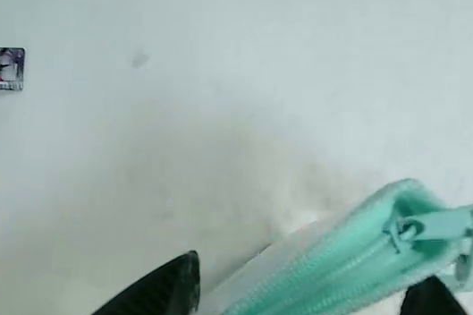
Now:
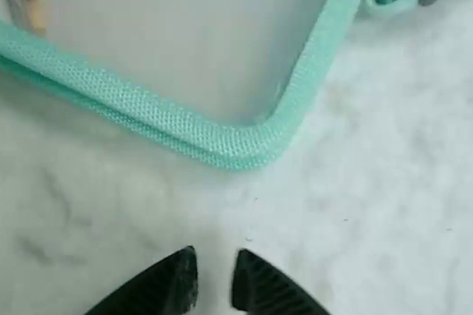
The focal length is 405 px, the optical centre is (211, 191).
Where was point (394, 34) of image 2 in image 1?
out of view
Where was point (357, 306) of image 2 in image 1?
out of view
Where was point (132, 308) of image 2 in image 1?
on the gripper
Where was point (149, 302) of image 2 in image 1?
on the gripper
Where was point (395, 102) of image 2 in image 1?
out of view
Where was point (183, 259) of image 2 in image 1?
on the gripper
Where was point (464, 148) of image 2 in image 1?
out of view
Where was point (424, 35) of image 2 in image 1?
out of view
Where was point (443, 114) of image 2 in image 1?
out of view
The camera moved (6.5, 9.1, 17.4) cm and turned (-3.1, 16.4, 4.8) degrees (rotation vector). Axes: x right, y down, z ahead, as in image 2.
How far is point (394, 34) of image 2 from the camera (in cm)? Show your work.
In image 1: out of view, so can't triangulate
Depth: about 16.7 cm
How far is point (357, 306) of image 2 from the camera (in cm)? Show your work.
In image 1: out of view, so can't triangulate
Depth: about 15.2 cm
